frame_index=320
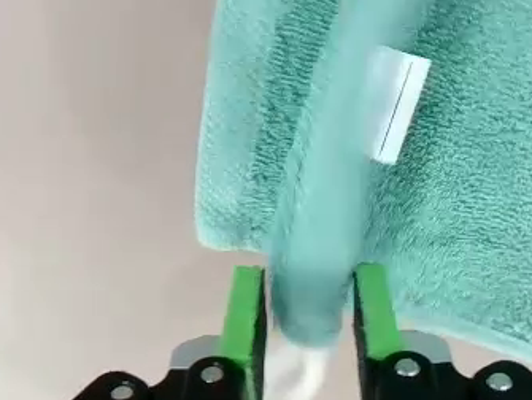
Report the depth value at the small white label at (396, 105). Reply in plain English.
I'd say 14.9 centimetres.

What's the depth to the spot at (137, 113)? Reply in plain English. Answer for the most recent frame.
It's about 17.9 centimetres away.

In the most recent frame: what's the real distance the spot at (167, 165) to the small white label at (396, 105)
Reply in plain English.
My estimate is 7.8 centimetres.

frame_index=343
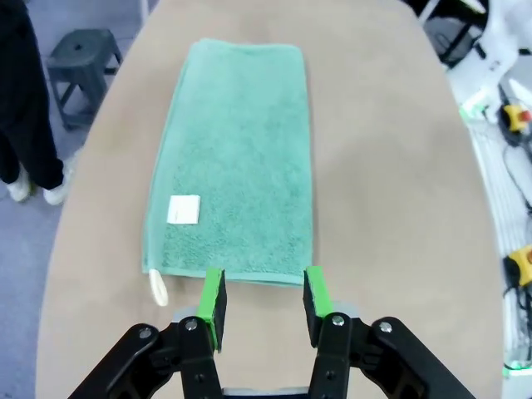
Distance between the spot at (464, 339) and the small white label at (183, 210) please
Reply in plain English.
My estimate is 38.3 centimetres.

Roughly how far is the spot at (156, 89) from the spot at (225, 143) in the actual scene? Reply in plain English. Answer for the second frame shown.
13.3 centimetres or so.

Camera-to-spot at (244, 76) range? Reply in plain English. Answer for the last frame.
Approximately 39.7 centimetres.

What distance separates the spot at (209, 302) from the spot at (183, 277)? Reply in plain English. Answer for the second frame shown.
I get 17.9 centimetres.

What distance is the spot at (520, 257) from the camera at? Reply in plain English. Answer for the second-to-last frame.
It's 16.4 centimetres away.

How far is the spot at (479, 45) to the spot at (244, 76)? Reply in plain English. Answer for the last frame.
About 64.7 centimetres.

